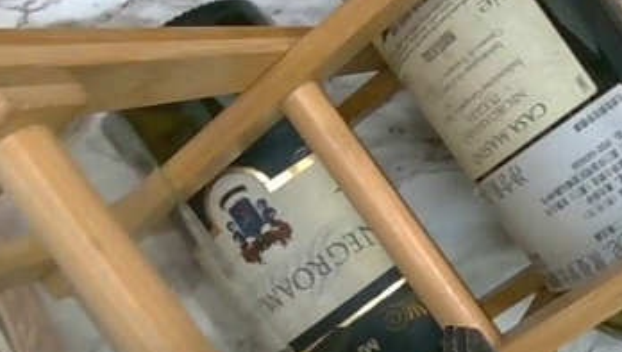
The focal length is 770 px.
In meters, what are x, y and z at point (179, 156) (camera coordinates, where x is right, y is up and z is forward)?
(-0.039, 0.005, 0.246)

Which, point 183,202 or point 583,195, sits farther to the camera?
point 183,202

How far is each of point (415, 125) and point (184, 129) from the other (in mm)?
182

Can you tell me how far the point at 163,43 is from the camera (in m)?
0.182

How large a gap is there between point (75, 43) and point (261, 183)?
118 mm

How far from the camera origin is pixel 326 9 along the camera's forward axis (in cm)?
42.1

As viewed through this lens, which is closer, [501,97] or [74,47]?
[74,47]

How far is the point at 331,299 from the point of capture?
264mm

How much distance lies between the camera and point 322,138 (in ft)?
0.755

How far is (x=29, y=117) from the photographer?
14.3cm

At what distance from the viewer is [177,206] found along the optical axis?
0.821 feet

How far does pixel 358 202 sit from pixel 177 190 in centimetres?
5.9

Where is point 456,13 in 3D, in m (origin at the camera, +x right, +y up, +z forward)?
(0.044, 0.048, 0.231)

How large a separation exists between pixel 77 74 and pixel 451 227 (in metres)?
0.272

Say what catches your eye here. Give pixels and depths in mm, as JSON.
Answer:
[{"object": "rack", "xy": [118, 292], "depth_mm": 139}]

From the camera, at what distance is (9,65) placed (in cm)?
14.4

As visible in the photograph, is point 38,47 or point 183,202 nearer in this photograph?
point 38,47

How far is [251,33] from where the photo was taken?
21.5cm
